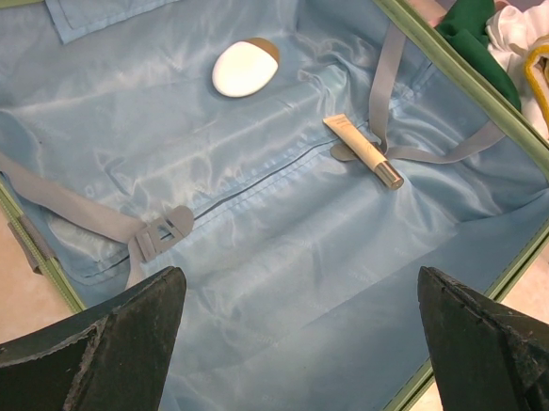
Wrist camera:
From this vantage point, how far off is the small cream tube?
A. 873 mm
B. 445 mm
B
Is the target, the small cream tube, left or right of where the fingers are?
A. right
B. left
A
